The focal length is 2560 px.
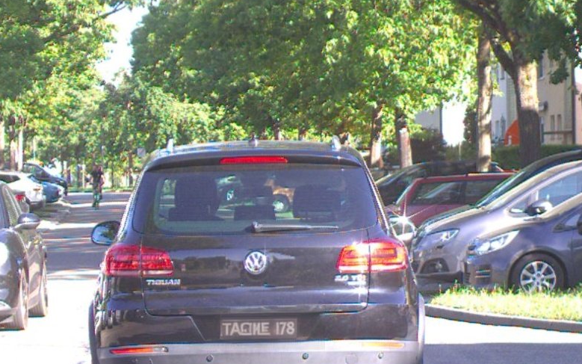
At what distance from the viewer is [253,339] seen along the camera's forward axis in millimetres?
13048

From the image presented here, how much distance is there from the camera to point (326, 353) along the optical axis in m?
13.1

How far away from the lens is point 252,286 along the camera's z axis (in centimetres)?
1302

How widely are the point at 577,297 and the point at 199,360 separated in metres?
15.9

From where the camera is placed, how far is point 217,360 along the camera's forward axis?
12995 millimetres

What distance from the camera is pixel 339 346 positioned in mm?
12976

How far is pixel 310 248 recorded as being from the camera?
13.1 m

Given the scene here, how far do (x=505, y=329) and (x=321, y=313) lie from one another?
12.3 m

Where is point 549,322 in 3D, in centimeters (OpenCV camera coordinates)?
(262, 142, 2596)

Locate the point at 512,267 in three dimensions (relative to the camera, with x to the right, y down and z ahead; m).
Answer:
(2.64, 1.01, 30.50)

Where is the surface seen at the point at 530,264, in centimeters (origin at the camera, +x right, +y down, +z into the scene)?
(284, 98, 3034)

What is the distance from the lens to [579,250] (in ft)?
99.8

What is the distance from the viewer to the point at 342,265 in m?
13.0

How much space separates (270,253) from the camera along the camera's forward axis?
13.1m
